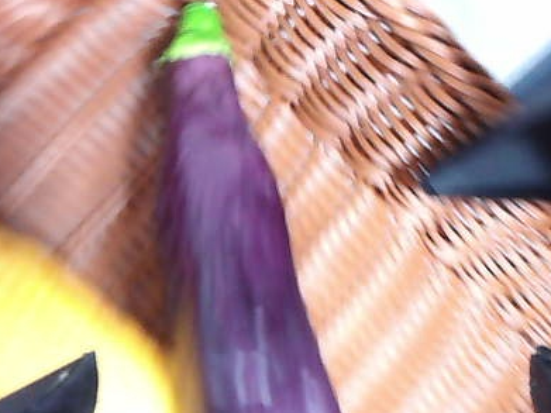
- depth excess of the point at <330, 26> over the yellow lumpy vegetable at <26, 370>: 4 centimetres
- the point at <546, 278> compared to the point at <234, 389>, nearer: the point at <234, 389>
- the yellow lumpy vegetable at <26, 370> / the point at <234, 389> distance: 6 centimetres
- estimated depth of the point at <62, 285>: 20 centimetres
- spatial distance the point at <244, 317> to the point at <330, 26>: 10 centimetres
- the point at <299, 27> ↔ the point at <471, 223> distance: 9 centimetres
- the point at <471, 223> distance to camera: 22 centimetres
